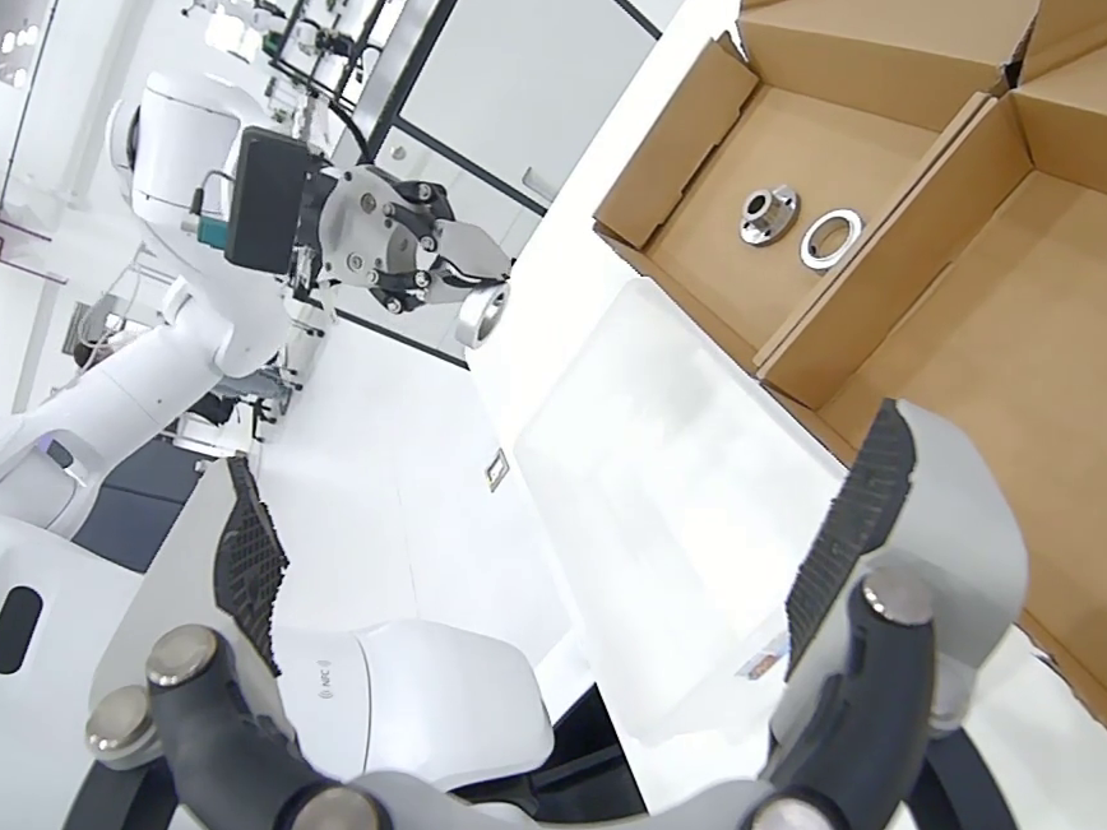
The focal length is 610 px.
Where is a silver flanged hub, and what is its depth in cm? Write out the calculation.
Location: (770, 209)
Edge pixels: (740, 223), (799, 208)
Size in pixels = sqrt((799 - 740)^2 + (223 - 208)^2) = 61 px
True size ≈ 5.2 cm
Distance = focal length * true size / size in pixels = 610 * 5.2 / 61 = 52.0 cm
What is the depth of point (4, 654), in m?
0.382
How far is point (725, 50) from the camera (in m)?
0.578
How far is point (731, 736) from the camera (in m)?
0.410
